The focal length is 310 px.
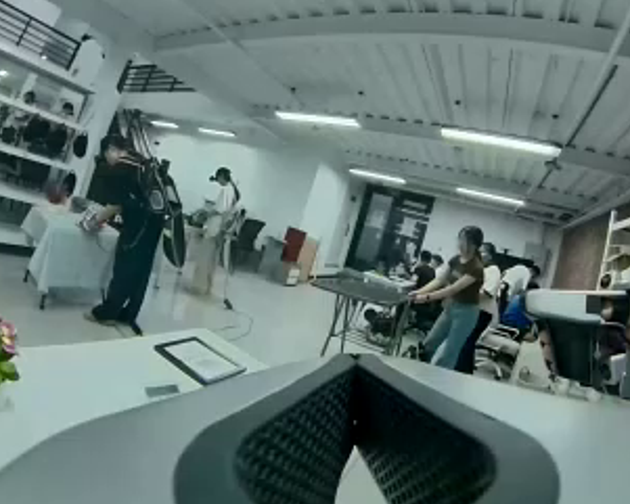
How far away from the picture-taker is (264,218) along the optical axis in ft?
17.118

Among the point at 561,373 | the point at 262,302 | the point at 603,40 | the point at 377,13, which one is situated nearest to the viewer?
the point at 561,373

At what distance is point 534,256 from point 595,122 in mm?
2476

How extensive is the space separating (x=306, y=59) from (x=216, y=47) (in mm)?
1008

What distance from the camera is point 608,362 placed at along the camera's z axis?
0.807 feet

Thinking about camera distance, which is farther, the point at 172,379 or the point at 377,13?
the point at 377,13

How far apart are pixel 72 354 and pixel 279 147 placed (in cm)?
487.2

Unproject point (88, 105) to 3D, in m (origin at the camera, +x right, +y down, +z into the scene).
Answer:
(-2.712, -1.604, 3.087)

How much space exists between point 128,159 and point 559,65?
3387 millimetres

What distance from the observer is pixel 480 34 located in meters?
1.604

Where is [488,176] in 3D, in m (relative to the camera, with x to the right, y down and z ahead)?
(2.685, -1.112, 4.334)

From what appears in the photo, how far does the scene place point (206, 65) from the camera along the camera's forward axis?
153.77 inches

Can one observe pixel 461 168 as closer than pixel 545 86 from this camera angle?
No

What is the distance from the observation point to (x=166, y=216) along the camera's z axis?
2238mm

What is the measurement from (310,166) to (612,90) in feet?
13.186

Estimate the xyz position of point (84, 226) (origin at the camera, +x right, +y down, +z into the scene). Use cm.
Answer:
(-174.4, -13.5, 215.4)

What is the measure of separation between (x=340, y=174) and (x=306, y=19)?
296.3 cm

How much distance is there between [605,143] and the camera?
2529mm

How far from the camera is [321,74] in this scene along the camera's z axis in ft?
10.890

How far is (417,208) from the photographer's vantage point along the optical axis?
4732 mm

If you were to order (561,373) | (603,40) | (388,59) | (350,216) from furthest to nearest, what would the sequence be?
(350,216) > (388,59) > (603,40) > (561,373)

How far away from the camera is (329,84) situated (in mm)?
3513

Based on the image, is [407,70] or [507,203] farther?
[507,203]
